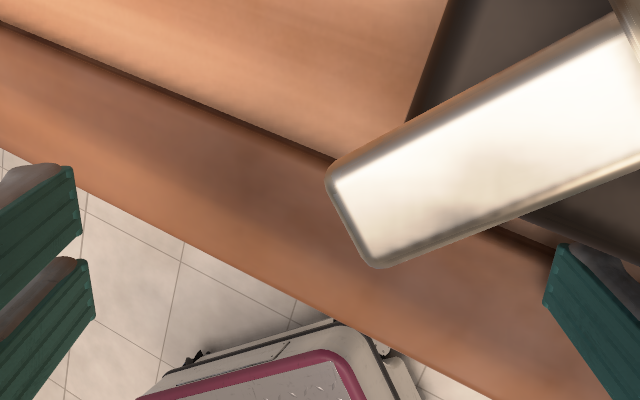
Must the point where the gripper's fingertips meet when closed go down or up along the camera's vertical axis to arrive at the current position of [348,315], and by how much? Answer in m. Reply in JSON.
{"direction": "down", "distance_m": 0.022}

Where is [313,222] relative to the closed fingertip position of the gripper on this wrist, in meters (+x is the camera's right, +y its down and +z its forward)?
(-0.002, -0.008, 0.028)

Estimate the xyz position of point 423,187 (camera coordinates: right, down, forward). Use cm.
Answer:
(1.2, -0.1, 6.0)

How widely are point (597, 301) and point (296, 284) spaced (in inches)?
3.53

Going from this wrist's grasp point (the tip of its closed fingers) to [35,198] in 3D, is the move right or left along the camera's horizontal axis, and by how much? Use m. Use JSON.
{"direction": "left", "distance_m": 0.060}

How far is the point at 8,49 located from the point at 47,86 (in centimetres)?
2.2

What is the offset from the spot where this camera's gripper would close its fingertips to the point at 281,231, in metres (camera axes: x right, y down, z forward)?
(-0.012, -0.005, 0.033)

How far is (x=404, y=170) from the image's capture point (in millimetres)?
61

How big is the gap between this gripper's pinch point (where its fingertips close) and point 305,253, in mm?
32

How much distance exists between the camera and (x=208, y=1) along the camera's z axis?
16.3 cm

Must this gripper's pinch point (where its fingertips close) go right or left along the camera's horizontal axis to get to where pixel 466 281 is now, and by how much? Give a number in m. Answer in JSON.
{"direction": "right", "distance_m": 0.042}

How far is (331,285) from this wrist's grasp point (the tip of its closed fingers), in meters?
0.03

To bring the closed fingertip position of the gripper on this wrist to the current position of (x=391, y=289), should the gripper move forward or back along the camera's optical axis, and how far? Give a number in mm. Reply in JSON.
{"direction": "forward", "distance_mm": 23}

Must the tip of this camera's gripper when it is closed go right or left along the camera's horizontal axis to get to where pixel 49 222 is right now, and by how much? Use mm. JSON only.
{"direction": "left", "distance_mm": 60}

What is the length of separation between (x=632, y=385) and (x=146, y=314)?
1.32m

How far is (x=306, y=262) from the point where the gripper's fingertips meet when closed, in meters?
0.03

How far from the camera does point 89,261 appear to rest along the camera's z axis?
4.348 feet

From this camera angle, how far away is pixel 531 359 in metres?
0.14

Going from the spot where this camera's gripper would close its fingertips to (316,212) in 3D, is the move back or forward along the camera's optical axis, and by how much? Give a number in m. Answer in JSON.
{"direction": "forward", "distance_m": 0.026}

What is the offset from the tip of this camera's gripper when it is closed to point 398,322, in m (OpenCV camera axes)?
(0.025, 0.023, 0.025)
